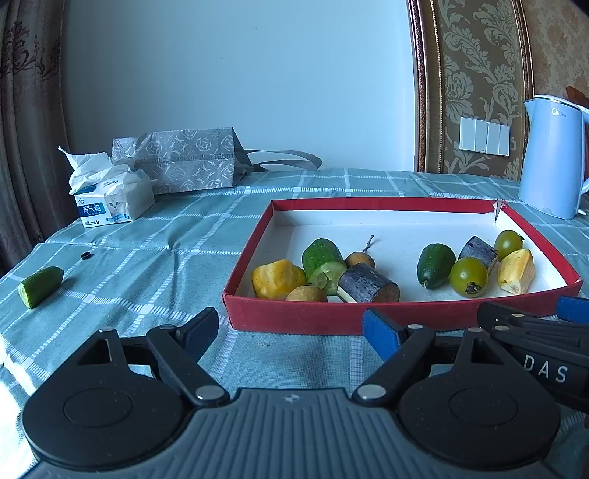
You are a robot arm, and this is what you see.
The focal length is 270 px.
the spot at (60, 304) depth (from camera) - 22.1 centimetres.
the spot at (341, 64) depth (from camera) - 61.2 centimetres.
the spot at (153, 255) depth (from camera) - 30.6 centimetres.
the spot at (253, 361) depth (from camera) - 17.1 centimetres.
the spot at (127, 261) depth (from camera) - 29.7 centimetres.
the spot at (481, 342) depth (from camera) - 7.7 centimetres.
